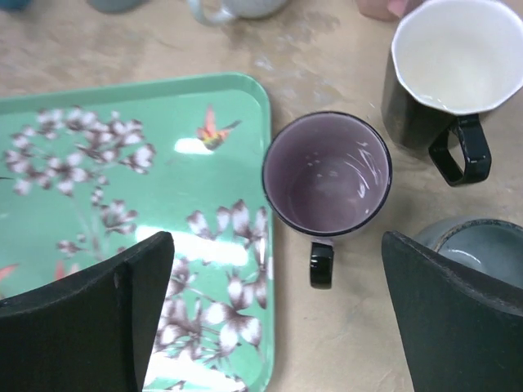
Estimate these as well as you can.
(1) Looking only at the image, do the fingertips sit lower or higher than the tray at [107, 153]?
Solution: lower
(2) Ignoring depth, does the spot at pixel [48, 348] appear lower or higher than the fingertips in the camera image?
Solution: lower
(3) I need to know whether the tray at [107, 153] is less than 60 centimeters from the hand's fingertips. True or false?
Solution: true
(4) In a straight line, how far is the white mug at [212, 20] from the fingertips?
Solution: 28.7 centimeters
